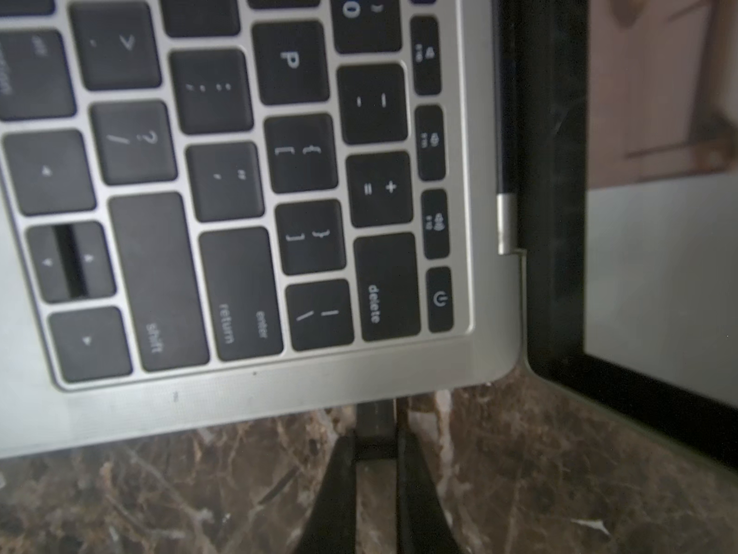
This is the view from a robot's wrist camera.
- Distance of point x=267, y=179 from the lens?
- about 75 millimetres
- From the camera, how far is point x=24, y=472?
- about 89 millimetres
- What is the Euclidean distance between point x=24, y=472 and point x=314, y=463?
- about 80 millimetres
